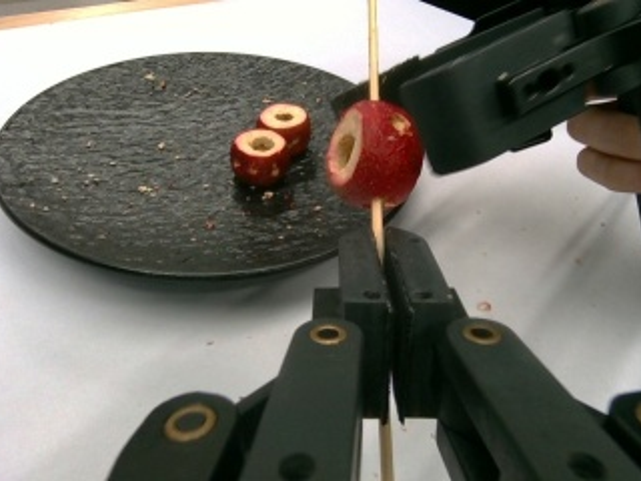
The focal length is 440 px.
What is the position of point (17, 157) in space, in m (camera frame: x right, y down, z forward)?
(-0.139, -0.038, 0.203)

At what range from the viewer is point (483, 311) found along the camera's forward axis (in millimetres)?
192

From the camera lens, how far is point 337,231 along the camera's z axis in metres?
0.195

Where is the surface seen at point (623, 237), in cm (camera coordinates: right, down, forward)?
(17.2, -0.2, 23.8)

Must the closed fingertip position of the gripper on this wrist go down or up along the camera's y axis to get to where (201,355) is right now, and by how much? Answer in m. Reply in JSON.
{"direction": "down", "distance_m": 0.036}

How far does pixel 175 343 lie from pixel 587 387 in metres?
0.162

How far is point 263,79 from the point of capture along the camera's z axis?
0.972 ft

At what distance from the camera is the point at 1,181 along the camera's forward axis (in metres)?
0.187

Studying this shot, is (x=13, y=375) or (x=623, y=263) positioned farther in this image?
(x=623, y=263)

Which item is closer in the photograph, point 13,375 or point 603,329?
point 13,375

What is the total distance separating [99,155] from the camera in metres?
0.225

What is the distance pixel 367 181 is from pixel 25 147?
0.611ft

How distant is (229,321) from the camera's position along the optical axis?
0.579 feet

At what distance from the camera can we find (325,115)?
275 millimetres

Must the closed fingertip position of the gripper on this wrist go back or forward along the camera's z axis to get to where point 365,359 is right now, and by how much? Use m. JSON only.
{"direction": "back", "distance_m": 0.035}

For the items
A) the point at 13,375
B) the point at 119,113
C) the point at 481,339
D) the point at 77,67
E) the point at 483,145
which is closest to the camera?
the point at 481,339

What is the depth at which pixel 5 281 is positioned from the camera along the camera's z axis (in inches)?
7.11

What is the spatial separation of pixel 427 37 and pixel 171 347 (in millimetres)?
417

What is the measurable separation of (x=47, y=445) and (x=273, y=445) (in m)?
0.125

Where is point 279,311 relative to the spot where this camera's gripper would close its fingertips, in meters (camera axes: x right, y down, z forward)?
(-0.030, 0.022, 0.069)

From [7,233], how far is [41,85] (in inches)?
5.88

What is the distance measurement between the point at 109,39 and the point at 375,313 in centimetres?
38.1

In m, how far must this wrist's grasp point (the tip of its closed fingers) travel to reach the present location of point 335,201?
0.107

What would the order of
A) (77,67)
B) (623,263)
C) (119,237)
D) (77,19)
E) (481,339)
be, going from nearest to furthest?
(481,339) < (119,237) < (623,263) < (77,67) < (77,19)

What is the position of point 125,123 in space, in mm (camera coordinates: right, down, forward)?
(-110, -66, 248)

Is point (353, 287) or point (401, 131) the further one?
point (401, 131)

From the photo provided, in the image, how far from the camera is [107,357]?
16.0cm
